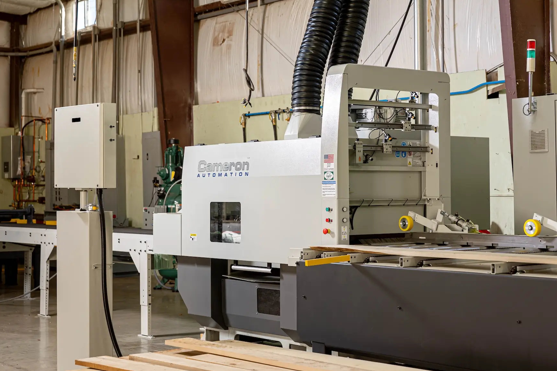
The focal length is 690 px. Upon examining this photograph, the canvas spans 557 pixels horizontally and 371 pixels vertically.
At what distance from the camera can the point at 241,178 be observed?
12.4 feet

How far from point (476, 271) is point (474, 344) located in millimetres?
267

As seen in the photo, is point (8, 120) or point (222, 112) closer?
point (222, 112)

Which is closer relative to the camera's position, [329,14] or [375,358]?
[375,358]

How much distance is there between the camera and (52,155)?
9864mm

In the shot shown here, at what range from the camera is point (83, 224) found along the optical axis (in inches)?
139

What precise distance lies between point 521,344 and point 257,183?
172 centimetres

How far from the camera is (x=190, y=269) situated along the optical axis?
4152mm

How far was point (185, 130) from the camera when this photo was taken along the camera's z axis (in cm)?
832

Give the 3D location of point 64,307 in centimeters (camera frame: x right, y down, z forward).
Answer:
(-110, 62, 356)

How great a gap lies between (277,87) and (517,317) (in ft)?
17.8

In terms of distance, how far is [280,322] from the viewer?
356 centimetres

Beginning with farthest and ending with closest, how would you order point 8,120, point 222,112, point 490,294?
point 8,120, point 222,112, point 490,294

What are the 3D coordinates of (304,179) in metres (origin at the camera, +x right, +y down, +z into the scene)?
(0.13, -0.03, 3.45)

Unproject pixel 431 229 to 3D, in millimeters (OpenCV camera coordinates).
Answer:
(777, 223, 3499)

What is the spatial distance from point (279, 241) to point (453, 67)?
10.3 ft

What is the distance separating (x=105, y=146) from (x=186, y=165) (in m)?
0.75

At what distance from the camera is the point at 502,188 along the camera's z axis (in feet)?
18.2

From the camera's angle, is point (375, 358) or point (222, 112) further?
point (222, 112)

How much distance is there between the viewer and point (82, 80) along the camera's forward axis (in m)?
10.3

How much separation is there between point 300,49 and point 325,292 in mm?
1674

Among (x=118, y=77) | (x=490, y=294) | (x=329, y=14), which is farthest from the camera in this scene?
(x=118, y=77)

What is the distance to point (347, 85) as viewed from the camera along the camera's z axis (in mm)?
3317
